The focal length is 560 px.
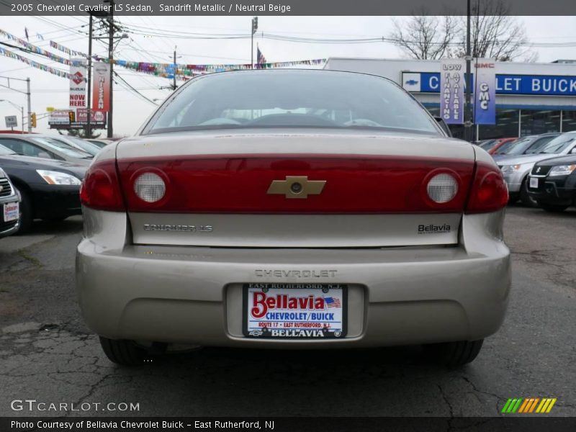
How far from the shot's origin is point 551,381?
2.59 m

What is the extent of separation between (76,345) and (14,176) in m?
4.47

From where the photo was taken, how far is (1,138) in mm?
8828

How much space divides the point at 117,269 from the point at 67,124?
278ft

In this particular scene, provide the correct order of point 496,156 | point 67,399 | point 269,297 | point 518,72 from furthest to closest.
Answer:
point 518,72
point 496,156
point 67,399
point 269,297

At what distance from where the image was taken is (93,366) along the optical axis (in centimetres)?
276

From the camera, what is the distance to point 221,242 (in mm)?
2121

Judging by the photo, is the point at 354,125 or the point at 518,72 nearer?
the point at 354,125

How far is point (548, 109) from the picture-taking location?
26938 millimetres

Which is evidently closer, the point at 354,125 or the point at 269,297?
the point at 269,297

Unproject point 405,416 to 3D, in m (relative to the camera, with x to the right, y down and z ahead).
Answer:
(0.47, 0.80, 2.26)

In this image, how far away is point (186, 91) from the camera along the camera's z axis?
3.08m

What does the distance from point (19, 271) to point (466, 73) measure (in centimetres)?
1792

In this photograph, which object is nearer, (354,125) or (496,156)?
(354,125)

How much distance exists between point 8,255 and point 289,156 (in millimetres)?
4549

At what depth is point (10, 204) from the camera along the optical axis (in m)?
5.07

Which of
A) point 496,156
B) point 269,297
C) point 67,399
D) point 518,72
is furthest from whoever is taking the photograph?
point 518,72

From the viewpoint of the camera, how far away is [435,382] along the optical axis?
2.59 metres

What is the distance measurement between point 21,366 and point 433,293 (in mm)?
2039

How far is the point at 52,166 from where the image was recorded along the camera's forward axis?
7.08 m

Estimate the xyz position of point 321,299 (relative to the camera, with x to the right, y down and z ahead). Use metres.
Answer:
(0.12, 0.30, 2.03)

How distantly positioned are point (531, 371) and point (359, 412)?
965 millimetres

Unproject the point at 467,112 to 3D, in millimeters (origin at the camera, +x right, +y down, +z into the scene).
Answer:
(6566, -3776, 20594)
